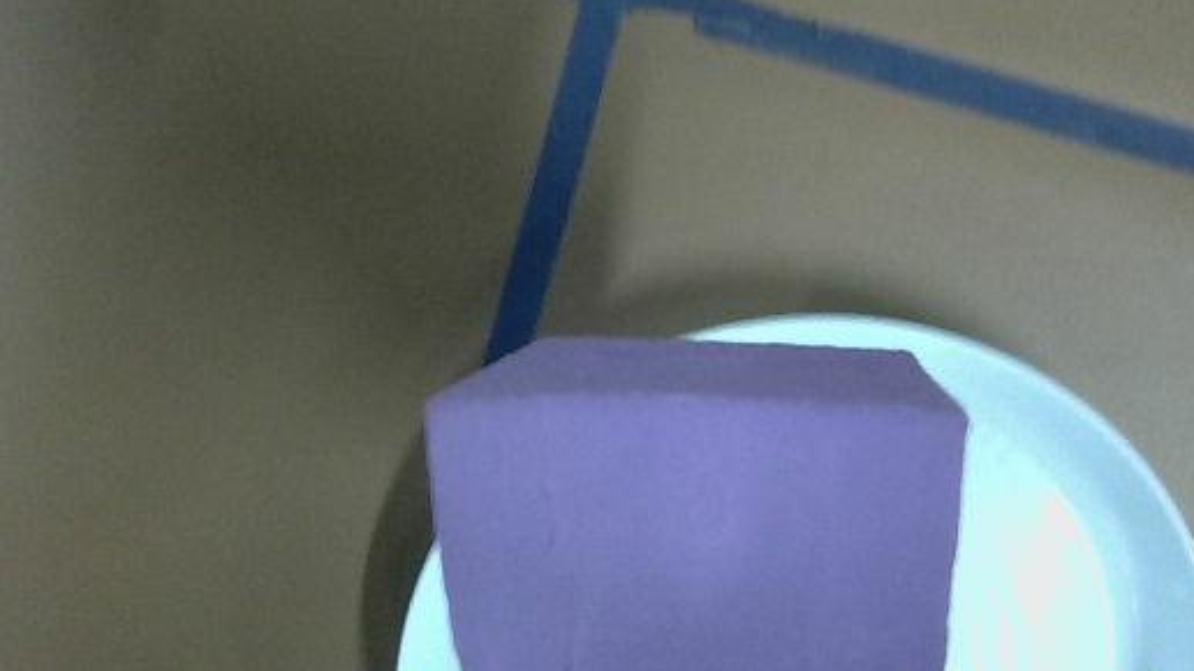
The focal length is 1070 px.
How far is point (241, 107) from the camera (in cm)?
24.0
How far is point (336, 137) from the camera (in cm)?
24.2
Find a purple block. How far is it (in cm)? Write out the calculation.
Location: (695, 535)
Endpoints: (452, 610), (947, 610)
Span in pixels = 947 − 452 = 495 px
Actual span ≈ 5.5 cm
Depth = focal length × actual span / span in pixels = 1070 × 5.5 / 495 = 11.9 cm
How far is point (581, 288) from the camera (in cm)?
24.8
